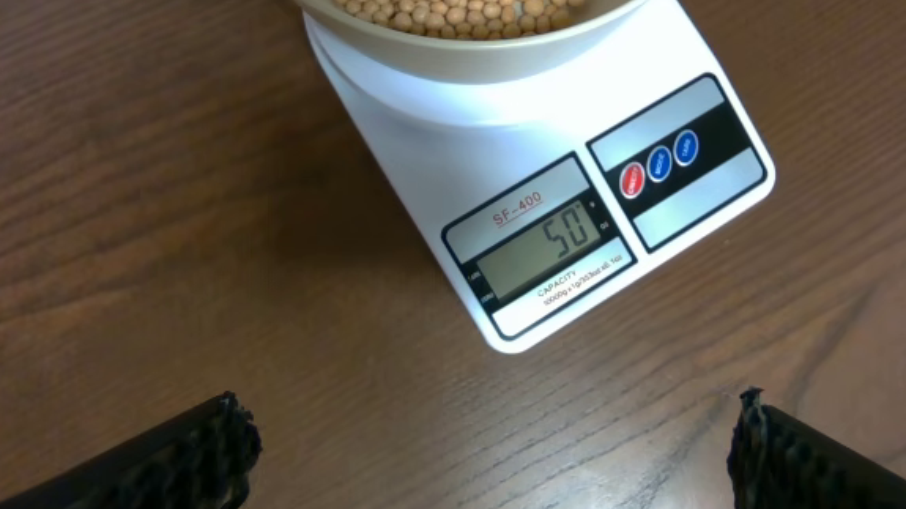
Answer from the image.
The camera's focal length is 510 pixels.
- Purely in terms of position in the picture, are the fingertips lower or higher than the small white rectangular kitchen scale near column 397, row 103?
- In the picture, the fingertips appear lower than the small white rectangular kitchen scale near column 397, row 103.
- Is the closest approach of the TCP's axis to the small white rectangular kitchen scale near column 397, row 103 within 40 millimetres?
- Nope
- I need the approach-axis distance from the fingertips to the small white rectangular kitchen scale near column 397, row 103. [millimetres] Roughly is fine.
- The approach-axis offset between the TCP and the small white rectangular kitchen scale near column 397, row 103 is 136 millimetres.
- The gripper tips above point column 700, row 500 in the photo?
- Yep.
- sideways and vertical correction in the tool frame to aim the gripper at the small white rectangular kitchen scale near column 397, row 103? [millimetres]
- Aligning the claw with the small white rectangular kitchen scale near column 397, row 103 in the gripper's own frame takes 39 millimetres to the left and 36 millimetres up.
